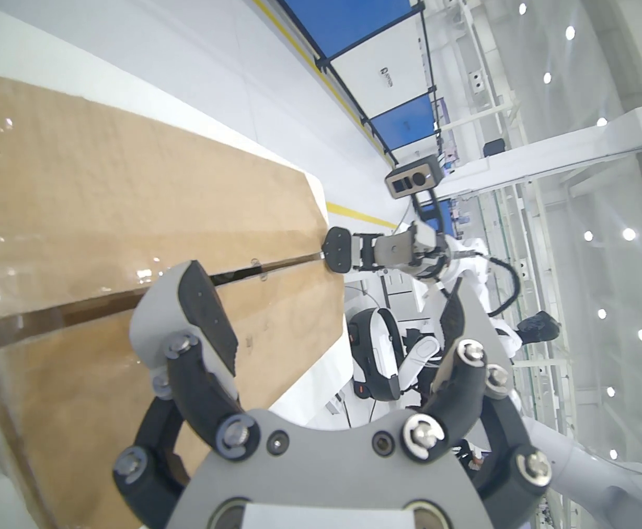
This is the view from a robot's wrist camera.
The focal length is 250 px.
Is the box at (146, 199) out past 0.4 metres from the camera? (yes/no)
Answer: no
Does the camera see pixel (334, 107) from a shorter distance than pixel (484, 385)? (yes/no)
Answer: no
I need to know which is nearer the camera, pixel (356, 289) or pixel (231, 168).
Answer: pixel (231, 168)
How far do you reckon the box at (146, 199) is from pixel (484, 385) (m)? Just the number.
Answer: 0.197
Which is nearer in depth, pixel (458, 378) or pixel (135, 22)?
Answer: pixel (458, 378)
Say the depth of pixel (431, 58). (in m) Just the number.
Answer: 2.687
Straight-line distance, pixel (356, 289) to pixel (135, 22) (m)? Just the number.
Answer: 2.185
